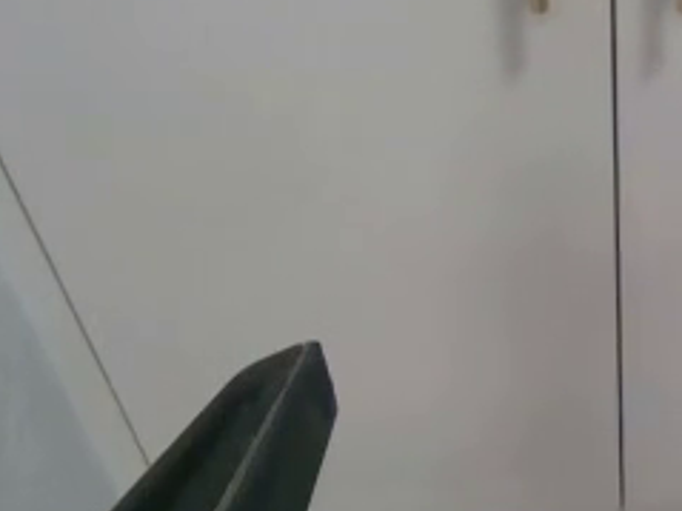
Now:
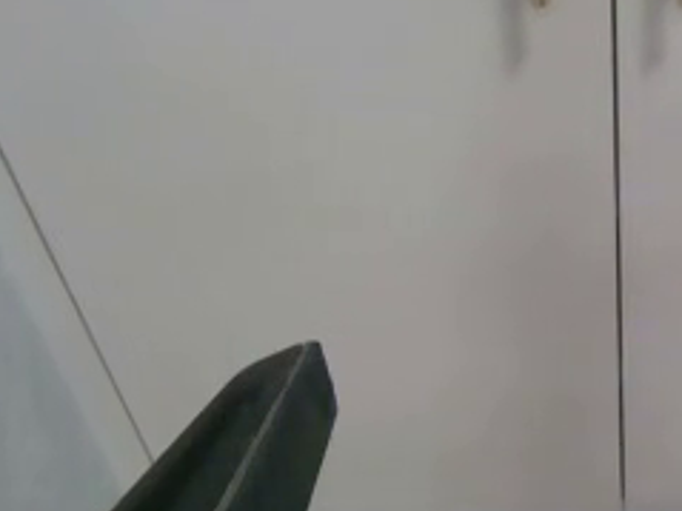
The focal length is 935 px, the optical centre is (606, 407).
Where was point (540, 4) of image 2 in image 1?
[540, 9]
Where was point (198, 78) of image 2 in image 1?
[196, 82]
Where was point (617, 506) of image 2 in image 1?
out of view
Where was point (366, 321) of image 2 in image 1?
[365, 325]
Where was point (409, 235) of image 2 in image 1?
[408, 239]
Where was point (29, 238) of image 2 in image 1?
[27, 243]
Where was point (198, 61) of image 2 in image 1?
[196, 65]
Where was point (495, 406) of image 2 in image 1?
[494, 411]
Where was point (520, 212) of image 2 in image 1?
[519, 216]
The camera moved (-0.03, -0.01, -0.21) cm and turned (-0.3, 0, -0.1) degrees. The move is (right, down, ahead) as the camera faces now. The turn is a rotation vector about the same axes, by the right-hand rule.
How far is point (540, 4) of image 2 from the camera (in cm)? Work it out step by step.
Same point in image 1: (540, 9)
Lens distortion: small
Without the rotation = (540, 9) rotated by (0.3, 0, 0.1) degrees = (541, 3)
Disparity in x = 541 - 540 = 1 px, too small to triangulate
Depth ~ 51.8 cm
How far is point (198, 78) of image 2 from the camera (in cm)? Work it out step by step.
Same point in image 1: (196, 82)
Lens distortion: small
Without the rotation = (196, 82) rotated by (0.3, 0, 0.1) degrees = (196, 76)
Disparity in x = 196 - 198 = -2 px, too small to triangulate
Depth ~ 55.5 cm
